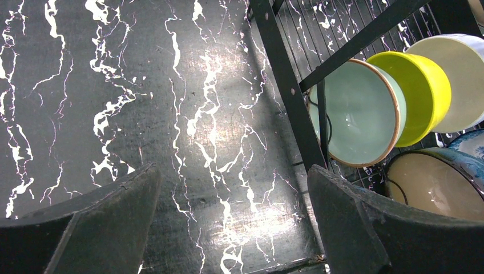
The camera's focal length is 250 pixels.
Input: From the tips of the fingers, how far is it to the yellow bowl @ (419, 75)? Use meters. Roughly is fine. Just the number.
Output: 0.22
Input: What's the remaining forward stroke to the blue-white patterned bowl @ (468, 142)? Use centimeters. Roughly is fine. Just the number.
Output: 13
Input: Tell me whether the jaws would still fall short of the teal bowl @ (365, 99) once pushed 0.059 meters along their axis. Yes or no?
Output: yes
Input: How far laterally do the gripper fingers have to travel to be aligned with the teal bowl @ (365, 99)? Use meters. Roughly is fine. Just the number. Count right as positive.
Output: 0.14
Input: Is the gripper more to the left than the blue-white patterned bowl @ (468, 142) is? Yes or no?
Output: yes
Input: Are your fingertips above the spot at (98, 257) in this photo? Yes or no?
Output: yes
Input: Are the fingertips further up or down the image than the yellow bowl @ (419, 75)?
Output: down
